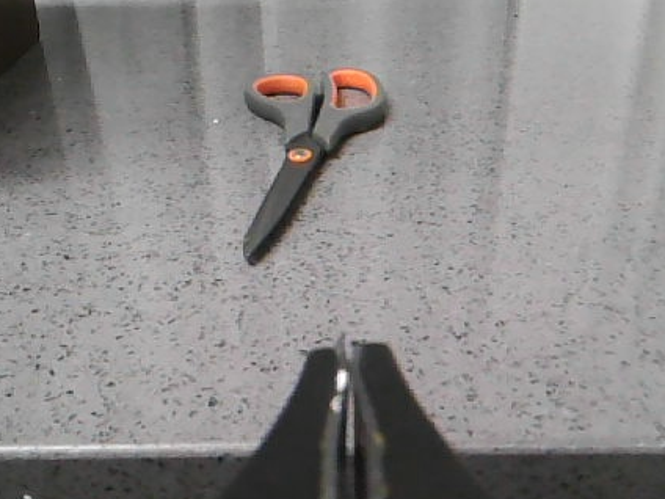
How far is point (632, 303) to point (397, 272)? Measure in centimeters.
8.2
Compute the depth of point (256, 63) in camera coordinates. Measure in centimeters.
48.5
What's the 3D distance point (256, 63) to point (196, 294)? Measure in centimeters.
25.2
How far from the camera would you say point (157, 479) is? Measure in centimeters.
21.4
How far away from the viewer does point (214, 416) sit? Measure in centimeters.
22.1
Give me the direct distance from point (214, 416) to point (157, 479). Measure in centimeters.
2.1
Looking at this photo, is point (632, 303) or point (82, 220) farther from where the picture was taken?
point (82, 220)
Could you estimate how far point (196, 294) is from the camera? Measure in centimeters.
27.1
